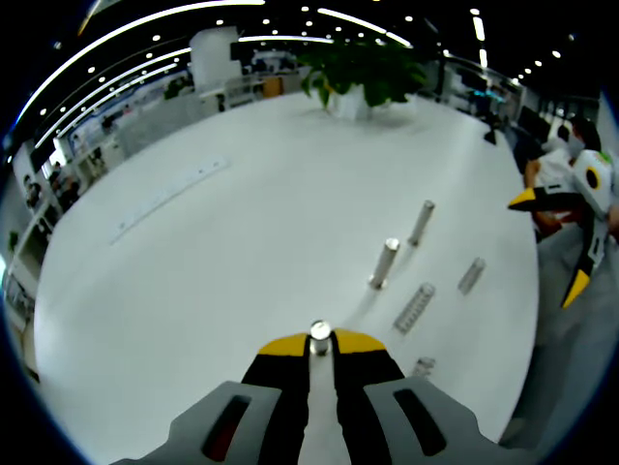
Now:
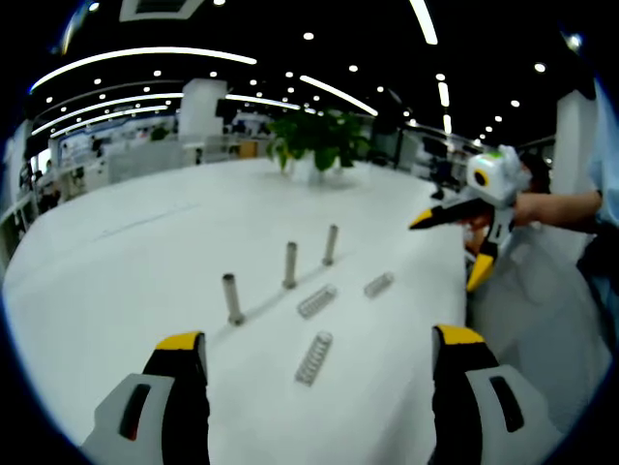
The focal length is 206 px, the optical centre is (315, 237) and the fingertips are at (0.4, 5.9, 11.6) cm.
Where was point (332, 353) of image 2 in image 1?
[438, 380]
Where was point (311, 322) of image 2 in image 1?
[410, 337]
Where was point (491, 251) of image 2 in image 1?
[588, 269]
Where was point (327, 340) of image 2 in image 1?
[430, 366]
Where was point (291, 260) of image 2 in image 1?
[386, 260]
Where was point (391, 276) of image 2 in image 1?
[482, 263]
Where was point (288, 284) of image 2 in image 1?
[377, 283]
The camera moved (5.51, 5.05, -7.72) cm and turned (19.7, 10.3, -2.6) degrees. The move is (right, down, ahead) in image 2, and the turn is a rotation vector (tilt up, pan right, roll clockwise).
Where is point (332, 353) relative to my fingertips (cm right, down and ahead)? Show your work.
Match in image 1: (438, 380)
Lens distortion: too large to triangulate
Estimated depth ≈ 16.7 cm
Right of the camera ≈ 1.5 cm
Down from the camera ≈ 10.6 cm
Offset = (right, down, depth) - fingertips = (1.5, 10.6, 16.7) - (0.4, 5.9, 11.6) = (1.1, 4.7, 5.1) cm
If I closed now, would that point be between the fingertips? no
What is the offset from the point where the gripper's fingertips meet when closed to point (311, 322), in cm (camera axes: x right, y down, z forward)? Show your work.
Match in image 1: (410, 337)
Lens distortion: too large to triangulate
Estimated depth ≈ 19.9 cm
Right of the camera ≈ -0.4 cm
Down from the camera ≈ 8.7 cm
Offset = (right, down, depth) - fingertips = (-0.4, 8.7, 19.9) - (0.4, 5.9, 11.6) = (-0.8, 2.8, 8.3) cm
If I closed now, would that point be between the fingertips? no
